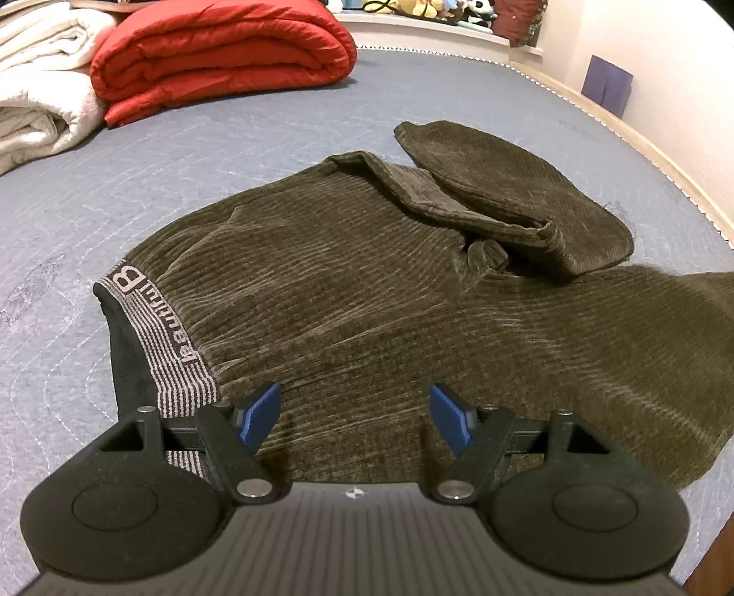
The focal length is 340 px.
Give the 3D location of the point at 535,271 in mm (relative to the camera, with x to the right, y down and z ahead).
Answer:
(158, -36, 279)

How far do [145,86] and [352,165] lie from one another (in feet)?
1.76

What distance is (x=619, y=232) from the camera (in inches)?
12.38

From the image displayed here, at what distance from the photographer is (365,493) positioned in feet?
0.20

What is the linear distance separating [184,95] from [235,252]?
1.782ft

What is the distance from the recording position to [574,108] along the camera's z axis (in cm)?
82.1

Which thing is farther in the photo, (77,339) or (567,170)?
(567,170)

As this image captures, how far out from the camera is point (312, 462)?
0.18 meters

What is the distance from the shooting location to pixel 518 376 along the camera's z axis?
22.3 cm

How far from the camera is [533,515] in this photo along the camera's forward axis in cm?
5.0

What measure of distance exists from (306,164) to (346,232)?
0.16 meters

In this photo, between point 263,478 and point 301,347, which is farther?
point 301,347

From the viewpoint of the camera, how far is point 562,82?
1105 mm

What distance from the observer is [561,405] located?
20.9cm

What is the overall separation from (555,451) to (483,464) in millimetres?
20

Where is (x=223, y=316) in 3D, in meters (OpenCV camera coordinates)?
(-0.095, 0.003, 0.229)

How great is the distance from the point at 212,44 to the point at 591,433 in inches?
29.19

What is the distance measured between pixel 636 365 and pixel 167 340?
1.266 feet

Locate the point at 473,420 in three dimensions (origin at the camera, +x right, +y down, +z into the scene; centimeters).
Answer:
(3.6, 3.4, 10.1)

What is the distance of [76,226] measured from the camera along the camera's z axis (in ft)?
1.05

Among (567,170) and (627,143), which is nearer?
(567,170)

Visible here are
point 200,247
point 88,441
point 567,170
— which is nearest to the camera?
point 88,441

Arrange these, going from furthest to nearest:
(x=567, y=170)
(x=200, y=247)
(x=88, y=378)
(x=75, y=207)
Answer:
(x=567, y=170) → (x=75, y=207) → (x=200, y=247) → (x=88, y=378)
